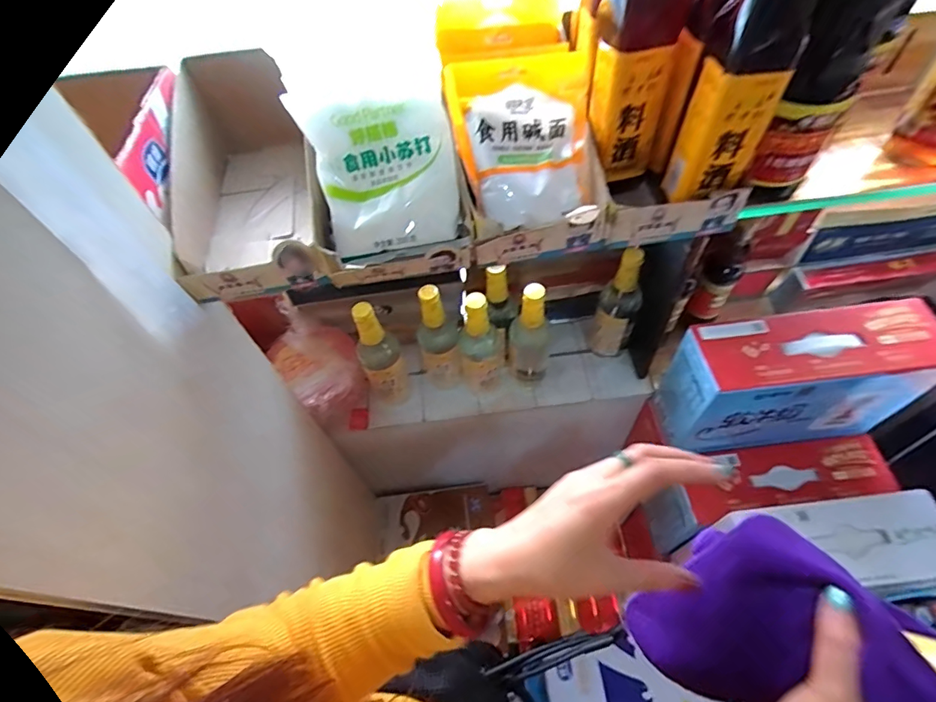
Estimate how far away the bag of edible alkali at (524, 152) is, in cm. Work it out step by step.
Endpoints: (514, 57), (514, 229)
Real span ≈ 16.8 cm
Span in the image = 229 − 57 = 172 px
Focal length ≈ 470 px
Depth = focal length × real span / span in the image = 470 × 16.8 / 172 = 45.9 cm
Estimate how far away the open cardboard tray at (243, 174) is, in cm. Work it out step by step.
Endpoints: (216, 53), (261, 296)
Real span ≈ 24.5 cm
Span in the image = √((261 − 216)² + (296 − 53)²) = 247 px
Depth = focal length × real span / span in the image = 470 × 24.5 / 247 = 46.6 cm
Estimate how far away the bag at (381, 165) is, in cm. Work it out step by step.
Endpoints: (281, 97), (456, 237)
Real span ≈ 21.4 cm
Span in the image = √((456 − 281)² + (237 − 97)²) = 224 px
Depth = focal length × real span / span in the image = 470 × 21.4 / 224 = 44.9 cm
